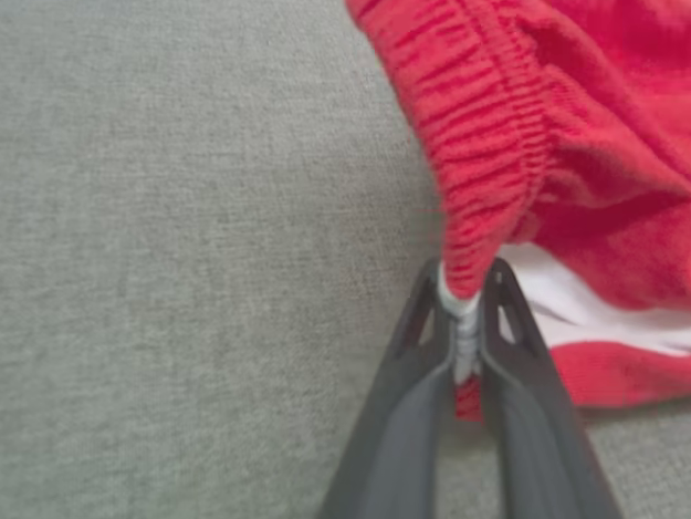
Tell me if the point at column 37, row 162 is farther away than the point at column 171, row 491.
yes

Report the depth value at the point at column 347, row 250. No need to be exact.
6 in

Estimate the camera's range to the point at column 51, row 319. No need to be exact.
5 in

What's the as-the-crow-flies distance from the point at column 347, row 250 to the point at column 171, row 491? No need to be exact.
3 in

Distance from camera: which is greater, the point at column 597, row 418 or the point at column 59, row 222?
the point at column 59, row 222

